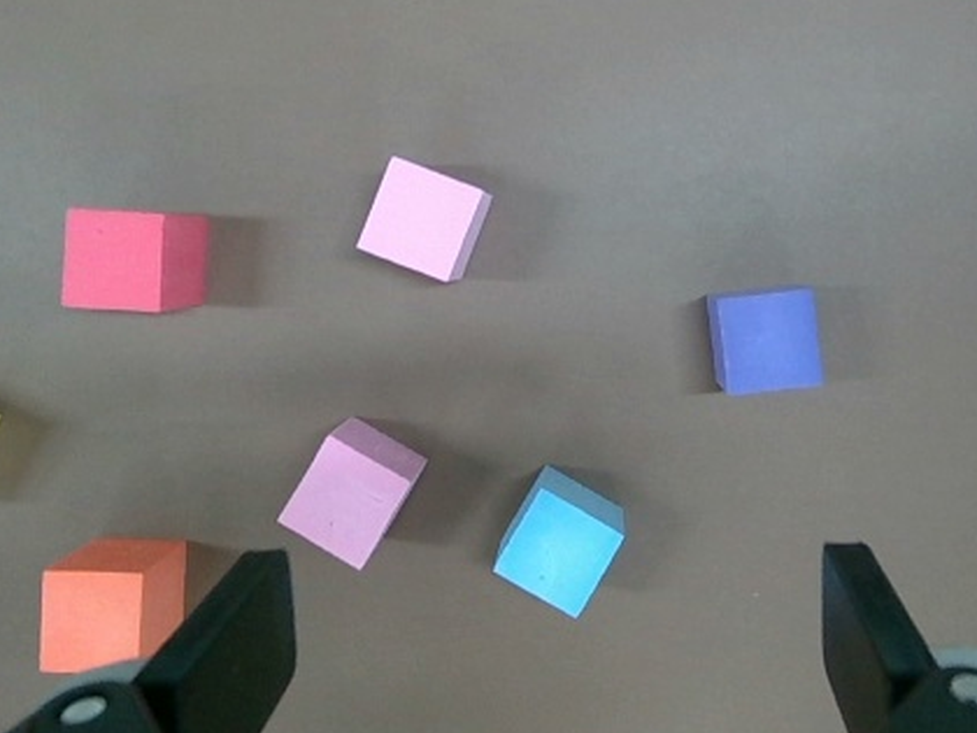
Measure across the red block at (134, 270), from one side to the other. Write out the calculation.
True span ≈ 5.9 cm
Edges: (133, 309), (138, 212)
Span in pixels = sqrt((138 - 133)^2 + (309 - 212)^2) = 97 px
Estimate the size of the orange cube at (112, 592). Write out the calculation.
True span ≈ 7.7 cm
Edges: (112, 538), (112, 662)
Span in pixels = 662 - 538 = 124 px
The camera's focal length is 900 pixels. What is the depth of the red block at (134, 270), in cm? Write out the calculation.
Distance = focal length * true span / span in pixels = 900 * 5.9 / 97 = 54.7 cm
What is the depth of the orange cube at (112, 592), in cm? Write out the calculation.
Distance = focal length * true span / span in pixels = 900 * 7.7 / 124 = 55.9 cm
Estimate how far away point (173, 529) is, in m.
0.602
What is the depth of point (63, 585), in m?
0.541
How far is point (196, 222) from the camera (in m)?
0.584
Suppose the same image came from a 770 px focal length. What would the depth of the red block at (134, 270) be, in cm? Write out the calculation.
Distance = focal length * true span / span in pixels = 770 * 5.9 / 97 = 46.8 cm
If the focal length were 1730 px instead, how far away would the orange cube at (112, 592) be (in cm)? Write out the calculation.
Distance = focal length * true span / span in pixels = 1730 * 7.7 / 124 = 107.4 cm
